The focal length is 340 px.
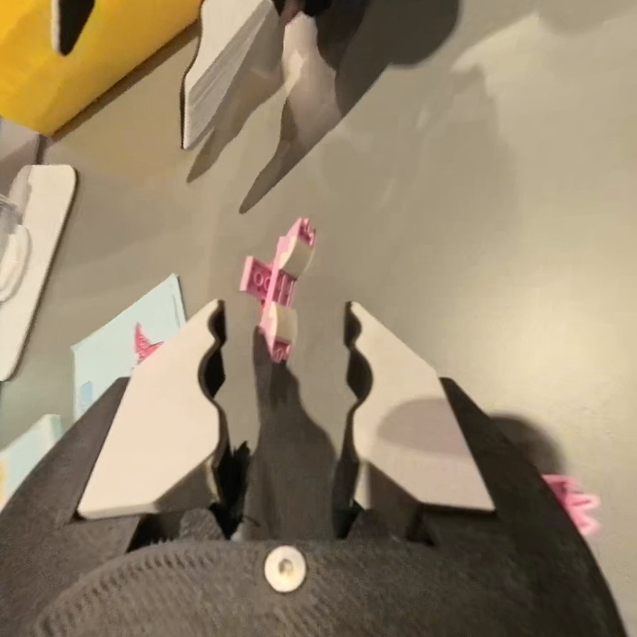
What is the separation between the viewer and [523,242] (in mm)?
134

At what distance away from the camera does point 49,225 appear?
1.041 feet

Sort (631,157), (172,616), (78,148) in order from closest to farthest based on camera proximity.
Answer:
(172,616) → (631,157) → (78,148)

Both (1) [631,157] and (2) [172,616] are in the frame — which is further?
(1) [631,157]

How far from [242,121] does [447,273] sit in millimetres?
169

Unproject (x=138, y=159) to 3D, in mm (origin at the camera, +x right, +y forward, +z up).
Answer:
(-150, 273, 130)

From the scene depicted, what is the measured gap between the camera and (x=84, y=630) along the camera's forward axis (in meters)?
0.039

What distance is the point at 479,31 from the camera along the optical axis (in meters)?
0.161

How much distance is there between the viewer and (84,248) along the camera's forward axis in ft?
0.933

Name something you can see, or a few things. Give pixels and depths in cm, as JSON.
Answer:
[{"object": "grey table", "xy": [496, 242], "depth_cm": 13.8}]

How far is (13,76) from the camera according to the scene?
0.969ft

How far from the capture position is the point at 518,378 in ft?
0.407

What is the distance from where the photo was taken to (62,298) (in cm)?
28.3

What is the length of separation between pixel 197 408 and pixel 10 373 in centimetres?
34.7

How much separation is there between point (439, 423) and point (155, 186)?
26.3 cm

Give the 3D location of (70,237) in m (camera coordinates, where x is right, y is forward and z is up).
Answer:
(-0.235, 0.301, 0.075)

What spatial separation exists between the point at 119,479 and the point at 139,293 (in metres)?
0.202
